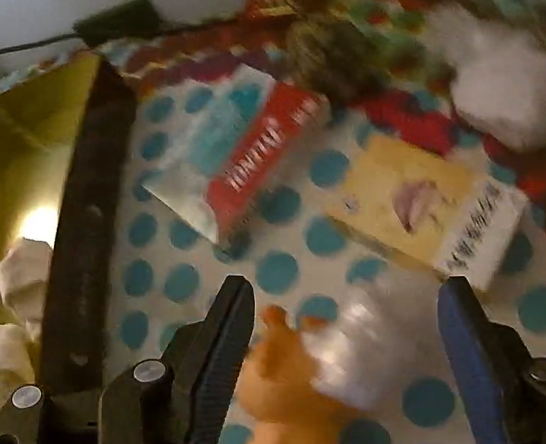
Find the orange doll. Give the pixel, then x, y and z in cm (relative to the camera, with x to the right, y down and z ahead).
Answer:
[292,409], at (0.5, 7.2, 15.7)

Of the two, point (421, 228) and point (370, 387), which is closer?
point (370, 387)

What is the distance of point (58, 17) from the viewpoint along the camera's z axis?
0.373 metres

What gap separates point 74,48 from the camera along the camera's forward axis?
402 mm

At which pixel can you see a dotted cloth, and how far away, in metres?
(275,268), 0.231 metres

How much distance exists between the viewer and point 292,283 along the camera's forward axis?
0.736 feet

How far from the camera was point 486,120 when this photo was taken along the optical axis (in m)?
0.190

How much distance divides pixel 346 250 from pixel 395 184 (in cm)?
4.6

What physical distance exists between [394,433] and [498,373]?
12.6cm

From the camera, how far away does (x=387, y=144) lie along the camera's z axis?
20.3 cm

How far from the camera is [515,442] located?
5.9cm

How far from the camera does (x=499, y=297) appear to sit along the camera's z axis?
184 mm

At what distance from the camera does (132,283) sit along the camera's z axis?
0.851 feet

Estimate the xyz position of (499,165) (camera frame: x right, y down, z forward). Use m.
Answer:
(0.120, -0.029, 0.208)

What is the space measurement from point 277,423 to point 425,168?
12.9 cm

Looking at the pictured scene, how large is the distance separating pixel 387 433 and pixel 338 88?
0.185m

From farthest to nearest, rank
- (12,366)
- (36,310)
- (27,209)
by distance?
(27,209) → (36,310) → (12,366)

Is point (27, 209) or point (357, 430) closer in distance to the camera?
point (357, 430)

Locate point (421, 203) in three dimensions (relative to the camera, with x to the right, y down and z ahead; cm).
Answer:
(6.6, -0.8, 18.5)
